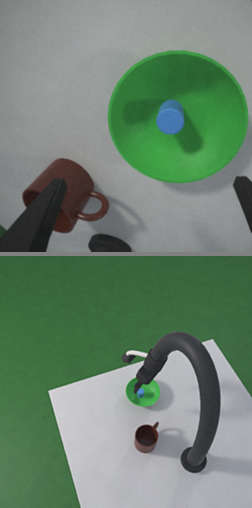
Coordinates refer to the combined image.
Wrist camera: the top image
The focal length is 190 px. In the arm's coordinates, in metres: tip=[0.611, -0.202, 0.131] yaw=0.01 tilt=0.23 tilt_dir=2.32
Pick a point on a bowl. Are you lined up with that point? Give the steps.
Bowl: at (203, 113)
Spot straight below the gripper: (162, 130)
Offset right in the image ≈ 0.042 m
Offset up in the image ≈ 0.007 m
Image right, in the arm's axes = (cos(yaw), sin(yaw)) = (cos(0.01), sin(0.01)) = (1.000, 0.010)
Image up, in the arm's axes = (-sin(yaw), cos(yaw)) = (-0.010, 1.000)
Move = offset right × image right + offset up × image up = 0.042 × (1.000, 0.010) + 0.007 × (-0.010, 1.000) = (0.042, 0.007) m
Goal = tip + move = (0.611, -0.202) + (0.042, 0.007) = (0.653, -0.195) m
Length of the move = √(0.042² + 0.007²) = 0.043 m
Lined up (within 0.02 m)? 0.043 ≥ 0.02, so no
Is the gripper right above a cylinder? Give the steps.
Cylinder: at (171, 117)
Spot straight below the gripper: (162, 130)
Offset right in the image ≈ 0.008 m
Offset up in the image ≈ 0.013 m
Image right, in the arm's axes = (cos(yaw), sin(yaw)) = (cos(0.01), sin(0.01)) = (1.000, 0.010)
Image up, in the arm's axes = (-sin(yaw), cos(yaw)) = (-0.010, 1.000)
Move = offset right × image right + offset up × image up = 0.008 × (1.000, 0.010) + 0.013 × (-0.010, 1.000) = (0.008, 0.013) m
Goal = tip + move = (0.611, -0.202) + (0.008, 0.013) = (0.619, -0.189) m
Length of the move = √(0.008² + 0.013²) = 0.015 m
Lined up (within 0.02 m)? 0.015 < 0.02, so yes
